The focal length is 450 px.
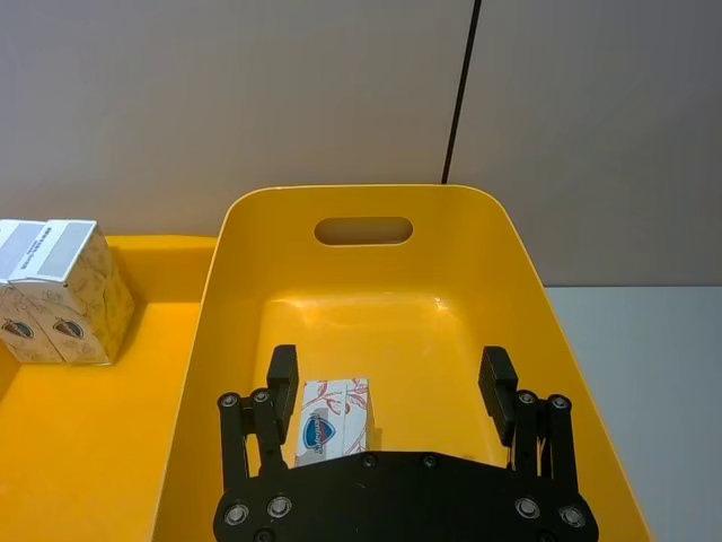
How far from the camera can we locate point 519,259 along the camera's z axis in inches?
11.75

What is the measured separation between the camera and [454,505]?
10.8 cm

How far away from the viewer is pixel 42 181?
328 mm

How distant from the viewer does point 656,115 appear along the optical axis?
0.991 ft

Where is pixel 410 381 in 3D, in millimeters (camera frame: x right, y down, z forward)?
(38, 89, 359)

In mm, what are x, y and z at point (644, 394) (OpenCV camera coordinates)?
(228, 100, 355)

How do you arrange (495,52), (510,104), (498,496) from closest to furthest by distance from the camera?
(498,496) < (495,52) < (510,104)

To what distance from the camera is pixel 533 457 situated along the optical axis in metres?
0.130

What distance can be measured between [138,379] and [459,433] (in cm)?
25.2

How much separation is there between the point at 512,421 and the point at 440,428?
204 mm

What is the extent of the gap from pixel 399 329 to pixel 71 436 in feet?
0.857

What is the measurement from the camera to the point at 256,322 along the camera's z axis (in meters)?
0.374

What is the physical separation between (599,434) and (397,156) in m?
0.216

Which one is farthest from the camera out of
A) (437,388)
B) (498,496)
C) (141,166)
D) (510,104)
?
(437,388)

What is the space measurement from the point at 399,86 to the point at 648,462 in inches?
12.59

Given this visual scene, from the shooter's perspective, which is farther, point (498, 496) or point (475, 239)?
point (475, 239)

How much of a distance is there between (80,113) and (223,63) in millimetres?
106

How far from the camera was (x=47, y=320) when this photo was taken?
30.5 cm

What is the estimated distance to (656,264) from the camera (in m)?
0.410

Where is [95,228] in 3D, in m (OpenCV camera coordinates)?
(-0.193, -0.030, 0.316)

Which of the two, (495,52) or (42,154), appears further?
(42,154)

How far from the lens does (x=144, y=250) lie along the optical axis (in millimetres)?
350

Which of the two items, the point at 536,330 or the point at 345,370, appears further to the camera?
the point at 345,370
